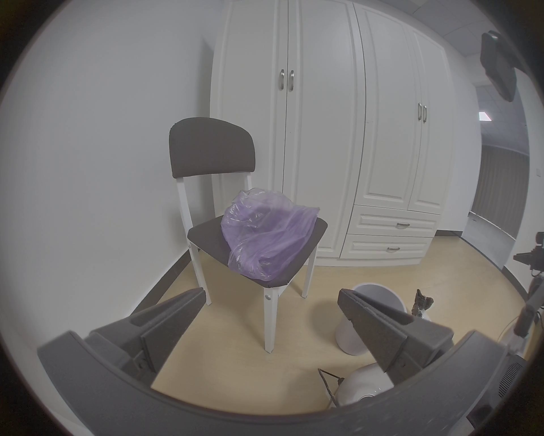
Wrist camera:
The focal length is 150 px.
Operator: how far apart the spot at (330, 334) and the spot at (251, 249)
(in cm)
Robot: Around 58.5 cm, point to point.
Operator: Kindly provide the distance between the spot at (300, 299) and the spot at (169, 118). (in cm)
Robot: About 117.8 cm, straight-line.
Operator: Can you tell me which is farther away, the spot at (184, 121) or the spot at (300, 299)?
Robot: The spot at (300, 299) is the more distant one.
